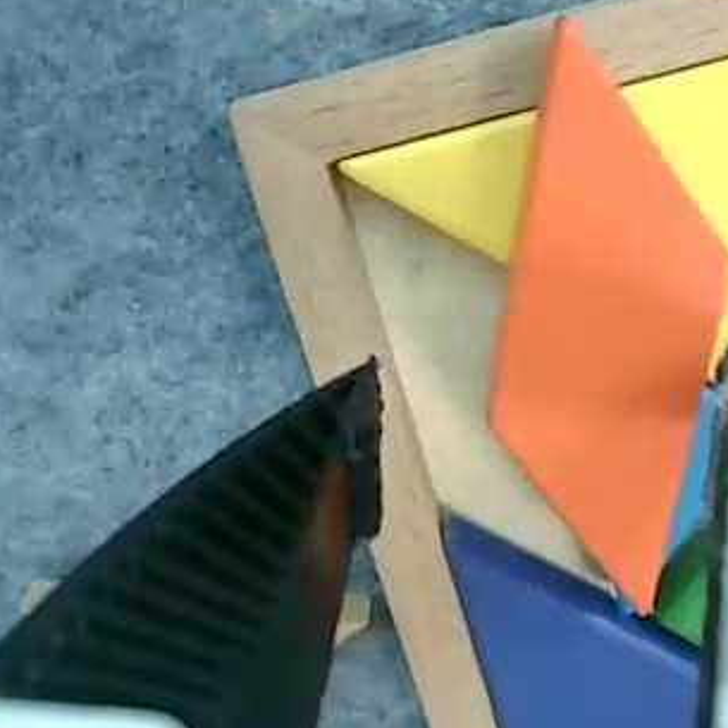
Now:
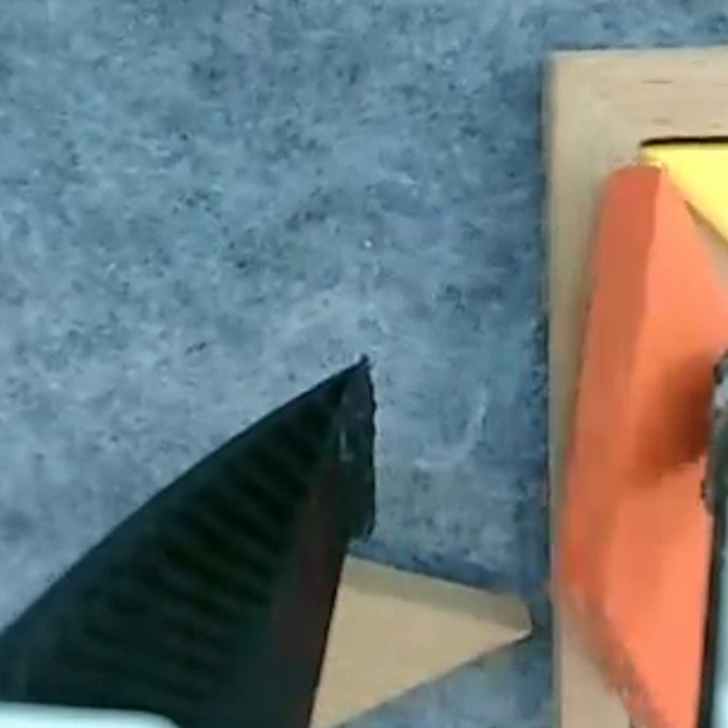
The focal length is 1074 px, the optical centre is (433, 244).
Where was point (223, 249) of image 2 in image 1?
[13, 340]
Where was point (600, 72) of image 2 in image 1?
[273, 113]
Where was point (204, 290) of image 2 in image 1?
[9, 378]
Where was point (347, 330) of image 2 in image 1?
[142, 385]
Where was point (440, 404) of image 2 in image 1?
hidden
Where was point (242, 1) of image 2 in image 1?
out of view
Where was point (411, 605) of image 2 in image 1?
hidden
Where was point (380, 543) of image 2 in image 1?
hidden
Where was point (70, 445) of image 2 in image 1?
out of view
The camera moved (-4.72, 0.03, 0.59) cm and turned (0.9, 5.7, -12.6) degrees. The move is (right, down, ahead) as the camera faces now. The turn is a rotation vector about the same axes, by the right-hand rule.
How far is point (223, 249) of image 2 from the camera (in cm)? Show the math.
Match in image 1: (13, 340)
Lens distortion: small
Without the rotation = (13, 340) rotated by (-0.9, -5.7, 12.6) degrees = (-129, 251)
Disparity in x = -129 - 223 = -352 px
Pixels from centre = -129 - 433 = -562 px
Depth = (focal length * move right - pixels from centre * move ahead) / disparity = (1074 * (-4.72) - (-562) * 0.59) / (-352) = (-5069.28 - (-331.58)) / (-352) = -4737.7 / (-352) = 13.5 cm
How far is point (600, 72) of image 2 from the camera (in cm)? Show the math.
Match in image 1: (273, 113)
Lens distortion: small
Without the rotation = (273, 113) rotated by (-0.9, -5.7, 12.6) degrees = (195, 84)
Disparity in x = 195 - 600 = -405 px
Pixels from centre = 195 - 433 = -238 px
Depth = (focal length * move right - pixels from centre * move ahead) / disparity = (1074 * (-4.72) - (-238) * 0.59) / (-405) = (-5069.28 - (-140.42)) / (-405) = -4928.86 / (-405) = 12.2 cm
